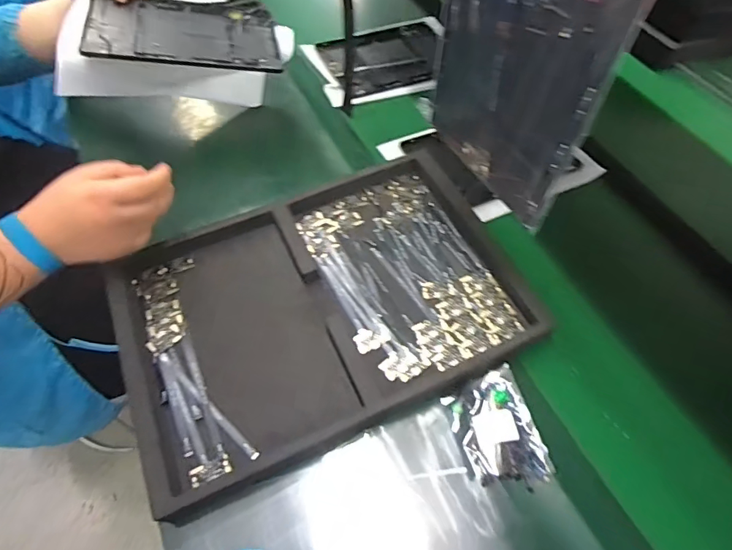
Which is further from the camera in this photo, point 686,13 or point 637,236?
point 686,13

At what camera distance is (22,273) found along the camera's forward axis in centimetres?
45.7

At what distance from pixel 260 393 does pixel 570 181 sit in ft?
1.770

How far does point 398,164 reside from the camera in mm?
624

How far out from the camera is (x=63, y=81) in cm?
55.5

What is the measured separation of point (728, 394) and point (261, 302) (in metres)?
0.633

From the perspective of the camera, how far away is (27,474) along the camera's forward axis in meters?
1.024

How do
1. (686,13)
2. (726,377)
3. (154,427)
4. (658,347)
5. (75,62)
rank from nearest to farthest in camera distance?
(154,427), (75,62), (726,377), (658,347), (686,13)

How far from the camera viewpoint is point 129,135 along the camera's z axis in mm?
681

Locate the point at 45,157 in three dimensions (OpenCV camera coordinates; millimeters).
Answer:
(-489, -179, 689)

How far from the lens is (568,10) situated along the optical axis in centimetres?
27.9

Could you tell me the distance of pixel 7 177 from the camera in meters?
0.633

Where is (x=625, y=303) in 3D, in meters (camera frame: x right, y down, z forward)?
(0.414, 0.046, 0.722)

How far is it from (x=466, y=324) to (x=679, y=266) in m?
0.389

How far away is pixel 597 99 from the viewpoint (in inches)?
11.48

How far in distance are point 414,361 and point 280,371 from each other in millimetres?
143

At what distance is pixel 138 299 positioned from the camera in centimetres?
51.8

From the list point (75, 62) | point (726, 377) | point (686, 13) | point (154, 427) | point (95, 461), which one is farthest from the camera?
point (95, 461)

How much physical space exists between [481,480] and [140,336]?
38.5cm

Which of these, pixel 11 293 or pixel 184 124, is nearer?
pixel 11 293

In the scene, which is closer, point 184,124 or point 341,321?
point 341,321

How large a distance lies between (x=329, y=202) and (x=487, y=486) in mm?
379

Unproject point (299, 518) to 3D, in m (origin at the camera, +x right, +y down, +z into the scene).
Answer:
(-0.060, 0.221, 0.410)
